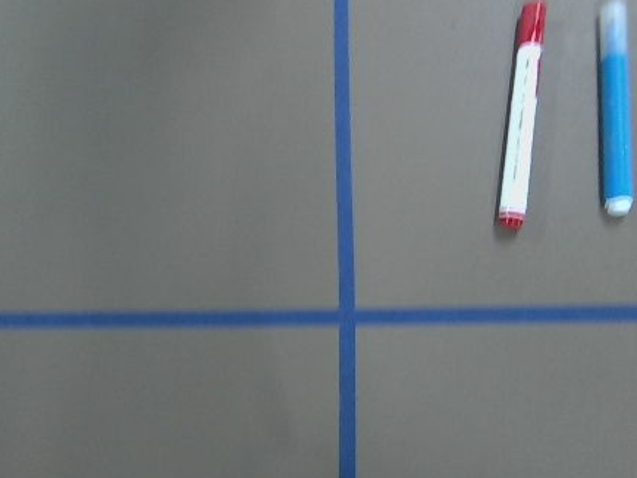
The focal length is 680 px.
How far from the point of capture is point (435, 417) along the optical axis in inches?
15.61

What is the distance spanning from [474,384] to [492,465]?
1.81 inches

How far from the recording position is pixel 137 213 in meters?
0.442

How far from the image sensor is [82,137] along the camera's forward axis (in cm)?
45.8

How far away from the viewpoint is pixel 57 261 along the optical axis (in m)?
0.442

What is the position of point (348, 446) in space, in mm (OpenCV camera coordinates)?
(18, 122, 399)

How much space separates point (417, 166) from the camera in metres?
0.429

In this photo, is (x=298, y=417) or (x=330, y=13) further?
(x=330, y=13)

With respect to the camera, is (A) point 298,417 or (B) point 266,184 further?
(B) point 266,184

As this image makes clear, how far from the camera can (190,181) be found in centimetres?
44.3

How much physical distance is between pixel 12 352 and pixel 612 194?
384 millimetres

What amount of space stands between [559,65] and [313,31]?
162mm

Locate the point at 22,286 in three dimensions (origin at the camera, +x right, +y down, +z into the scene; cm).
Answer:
(-19.2, 3.1, 44.1)

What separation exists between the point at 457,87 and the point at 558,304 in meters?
0.151

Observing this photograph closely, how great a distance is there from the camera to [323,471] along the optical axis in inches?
15.64

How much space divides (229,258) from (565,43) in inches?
10.12

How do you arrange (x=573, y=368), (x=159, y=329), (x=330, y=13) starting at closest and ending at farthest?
(x=573, y=368), (x=159, y=329), (x=330, y=13)

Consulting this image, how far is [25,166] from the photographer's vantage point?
458 millimetres

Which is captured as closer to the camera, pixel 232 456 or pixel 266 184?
pixel 232 456

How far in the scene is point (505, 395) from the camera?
0.395m

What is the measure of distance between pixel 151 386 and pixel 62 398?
0.058 metres

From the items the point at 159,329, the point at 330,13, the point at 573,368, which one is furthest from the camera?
the point at 330,13

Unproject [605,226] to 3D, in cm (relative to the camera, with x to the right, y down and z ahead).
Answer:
(17.4, -0.8, 40.9)
